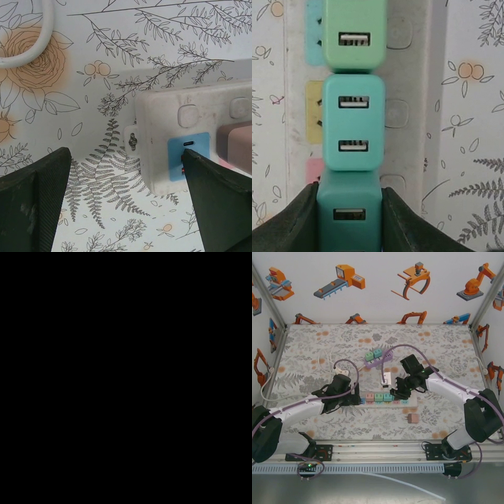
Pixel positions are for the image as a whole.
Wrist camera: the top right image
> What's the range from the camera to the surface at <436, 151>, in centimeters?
21.8 cm.
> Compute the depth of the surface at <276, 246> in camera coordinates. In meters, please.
0.076 m.
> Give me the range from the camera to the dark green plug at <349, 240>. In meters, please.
0.123 m.
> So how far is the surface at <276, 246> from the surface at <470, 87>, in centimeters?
17.1 cm.
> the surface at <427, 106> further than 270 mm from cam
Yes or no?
No.
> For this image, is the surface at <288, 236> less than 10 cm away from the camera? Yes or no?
Yes.
